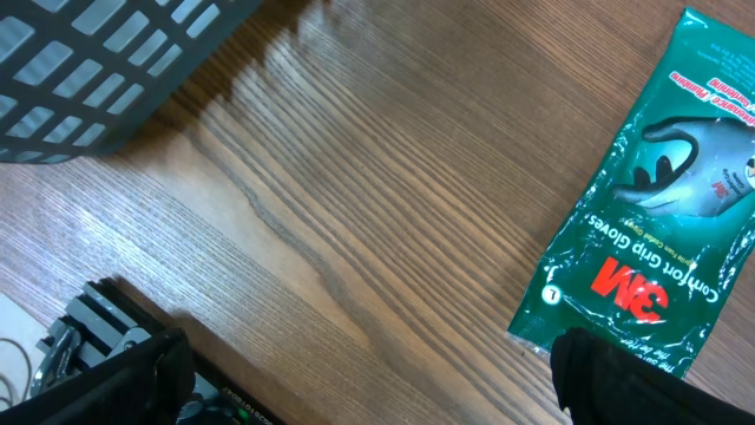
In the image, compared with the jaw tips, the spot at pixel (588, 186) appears higher.
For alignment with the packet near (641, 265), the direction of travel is right.
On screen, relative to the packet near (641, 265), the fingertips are lower.
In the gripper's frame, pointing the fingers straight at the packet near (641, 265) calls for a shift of 19.8 centimeters right and 8.8 centimeters down.
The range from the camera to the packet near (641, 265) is 28.5 centimeters.
